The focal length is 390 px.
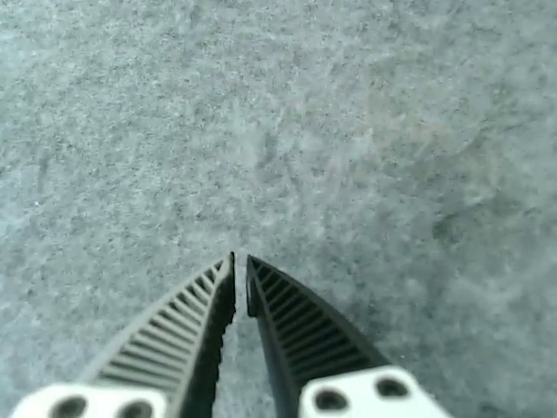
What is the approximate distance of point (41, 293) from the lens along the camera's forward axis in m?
0.184

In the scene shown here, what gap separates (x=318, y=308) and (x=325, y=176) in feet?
0.298

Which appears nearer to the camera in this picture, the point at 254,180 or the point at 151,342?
the point at 151,342

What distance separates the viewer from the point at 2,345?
179mm

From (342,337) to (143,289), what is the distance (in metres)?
0.116

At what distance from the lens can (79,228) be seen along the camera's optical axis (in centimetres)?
19.1

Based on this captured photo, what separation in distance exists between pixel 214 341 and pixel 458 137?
0.144m

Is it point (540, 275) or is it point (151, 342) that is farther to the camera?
point (540, 275)

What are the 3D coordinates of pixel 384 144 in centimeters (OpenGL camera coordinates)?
(5.0, 3.2, -18.4)

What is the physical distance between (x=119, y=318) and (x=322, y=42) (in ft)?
0.546

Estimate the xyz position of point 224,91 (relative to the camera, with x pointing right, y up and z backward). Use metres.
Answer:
(-0.027, 0.062, -0.201)

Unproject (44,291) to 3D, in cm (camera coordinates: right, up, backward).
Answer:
(-10.9, -3.7, -18.4)

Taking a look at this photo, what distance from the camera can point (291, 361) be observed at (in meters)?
0.089

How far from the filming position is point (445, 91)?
188 mm

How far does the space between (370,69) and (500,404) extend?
0.512 ft

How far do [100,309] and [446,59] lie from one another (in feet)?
0.662

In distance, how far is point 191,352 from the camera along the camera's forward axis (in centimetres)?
9.0

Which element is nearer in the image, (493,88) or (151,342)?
(151,342)

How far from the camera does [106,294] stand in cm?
18.1

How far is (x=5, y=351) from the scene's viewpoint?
0.586ft

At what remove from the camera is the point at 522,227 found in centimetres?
16.6
